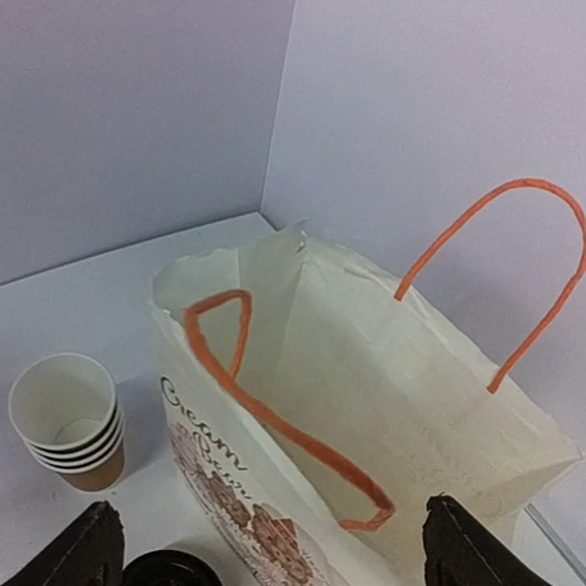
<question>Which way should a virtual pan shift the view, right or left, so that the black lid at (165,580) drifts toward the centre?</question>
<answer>left</answer>
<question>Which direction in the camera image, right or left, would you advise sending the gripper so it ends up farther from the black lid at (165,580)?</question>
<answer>right</answer>
